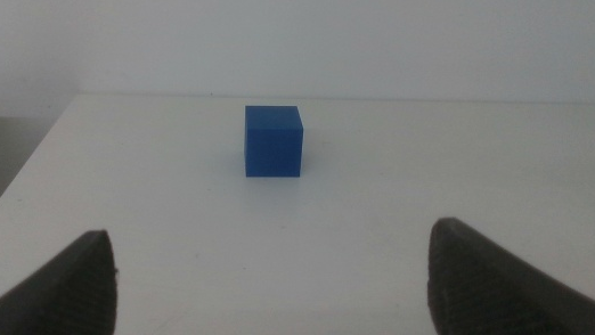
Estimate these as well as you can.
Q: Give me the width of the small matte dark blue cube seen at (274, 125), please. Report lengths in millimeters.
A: 51mm
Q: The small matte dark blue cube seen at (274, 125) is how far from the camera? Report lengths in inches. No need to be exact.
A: 19in
